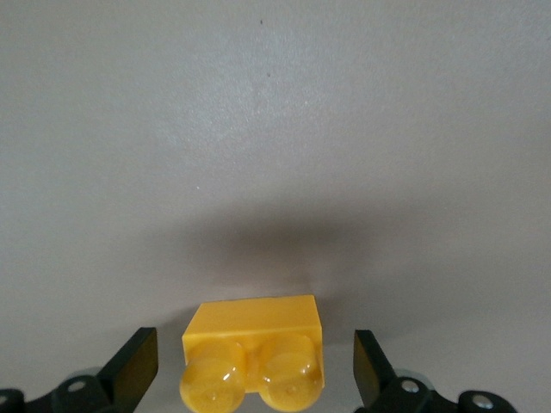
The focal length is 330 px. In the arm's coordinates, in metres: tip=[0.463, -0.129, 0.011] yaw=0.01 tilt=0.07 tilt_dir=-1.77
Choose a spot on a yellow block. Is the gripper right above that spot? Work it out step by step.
Yellow block: at (253, 361)
Spot straight below the gripper: (257, 336)
Error right in the image ≈ 0.000 m
Error up in the image ≈ 0.000 m
Image right, in the arm's axes = (cos(yaw), sin(yaw)) = (cos(0.01), sin(0.01)) = (1.000, 0.010)
Image up, in the arm's axes = (-sin(yaw), cos(yaw)) = (-0.010, 1.000)
Move = error right × image right + error up × image up = 0.000 × (1.000, 0.010) + 0.000 × (-0.010, 1.000) = (0.000, 0.000) m
New position = tip + move = (0.463, -0.129) + (0.000, 0.000) = (0.463, -0.129) m
Distance to move = √(0.000² + 0.000²) = 0.000 m
Lined up (within 0.02 m)? 0.000 < 0.02, so yes
